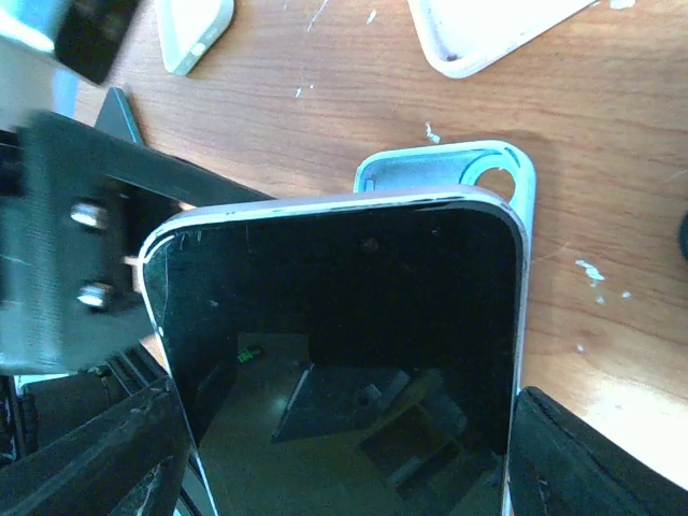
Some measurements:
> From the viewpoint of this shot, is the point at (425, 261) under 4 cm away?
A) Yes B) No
B) No
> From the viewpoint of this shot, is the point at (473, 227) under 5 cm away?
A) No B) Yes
A) No
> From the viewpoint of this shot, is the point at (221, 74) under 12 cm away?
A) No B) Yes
A) No
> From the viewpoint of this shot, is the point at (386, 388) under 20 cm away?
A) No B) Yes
B) Yes
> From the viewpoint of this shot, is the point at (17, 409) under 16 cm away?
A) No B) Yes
A) No
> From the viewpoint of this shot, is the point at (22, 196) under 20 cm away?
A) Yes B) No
A) Yes
